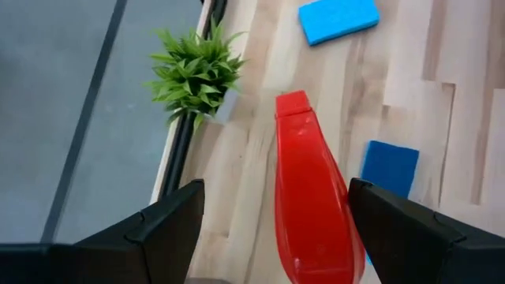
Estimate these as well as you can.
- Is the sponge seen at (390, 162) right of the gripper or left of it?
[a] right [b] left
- [a]
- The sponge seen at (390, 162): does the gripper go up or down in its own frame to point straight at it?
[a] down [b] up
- [a]
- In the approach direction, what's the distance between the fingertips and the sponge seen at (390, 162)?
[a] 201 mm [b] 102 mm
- [a]
